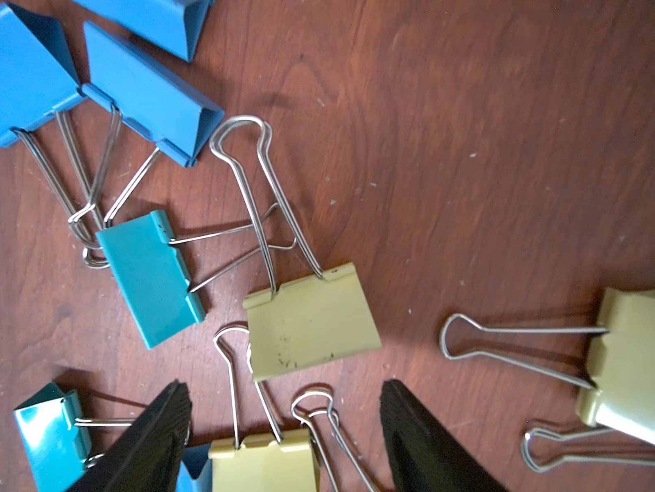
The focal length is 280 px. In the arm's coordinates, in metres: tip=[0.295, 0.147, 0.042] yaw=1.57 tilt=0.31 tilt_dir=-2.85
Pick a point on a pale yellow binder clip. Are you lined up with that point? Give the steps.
Pale yellow binder clip: pixel (333, 315)
Where the gripper would land: (292, 373)
Offset right in the image ≈ 0.016 m
Offset up in the image ≈ 0.020 m
Image right, in the arm's axes = (cos(yaw), sin(yaw)) = (cos(1.57), sin(1.57)) = (0.001, 1.000)
Image up, in the arm's axes = (-sin(yaw), cos(yaw)) = (-1.000, 0.001)
Move = offset right * image right + offset up * image up = 0.016 * (0.001, 1.000) + 0.020 * (-1.000, 0.001) = (-0.020, 0.016) m
New position = tip + move = (0.295, 0.147) + (-0.020, 0.016) = (0.275, 0.163) m
Length of the move = sqrt((-0.020)^2 + 0.016^2) = 0.026 m
Lined up (within 0.02 m)? 0.026 >= 0.02, so no
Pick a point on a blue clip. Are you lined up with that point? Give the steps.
Blue clip: pixel (3, 72)
Where the gripper would land: (292, 373)
Offset right in the image ≈ -0.112 m
Offset up in the image ≈ 0.107 m
Image right, in the arm's axes = (cos(yaw), sin(yaw)) = (cos(1.57), sin(1.57)) = (0.001, 1.000)
Image up, in the arm's axes = (-sin(yaw), cos(yaw)) = (-1.000, 0.001)
Move = offset right * image right + offset up * image up = -0.112 * (0.001, 1.000) + 0.107 * (-1.000, 0.001) = (-0.107, -0.112) m
New position = tip + move = (0.295, 0.147) + (-0.107, -0.112) = (0.188, 0.035) m
Length of the move = sqrt((-0.107)^2 + (-0.112)^2) = 0.155 m
Lined up (within 0.02 m)? 0.155 >= 0.02, so no
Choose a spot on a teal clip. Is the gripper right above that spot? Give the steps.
Teal clip: pixel (57, 443)
Where the gripper would land: (292, 373)
Offset right in the image ≈ -0.115 m
Offset up in the image ≈ -0.048 m
Image right, in the arm's axes = (cos(yaw), sin(yaw)) = (cos(1.57), sin(1.57)) = (0.001, 1.000)
Image up, in the arm's axes = (-sin(yaw), cos(yaw)) = (-1.000, 0.001)
Move = offset right * image right + offset up * image up = -0.115 * (0.001, 1.000) + (-0.048) * (-1.000, 0.001) = (0.048, -0.115) m
New position = tip + move = (0.295, 0.147) + (0.048, -0.115) = (0.343, 0.032) m
Length of the move = sqrt(0.048^2 + (-0.115)^2) = 0.125 m
Lined up (within 0.02 m)? 0.125 >= 0.02, so no
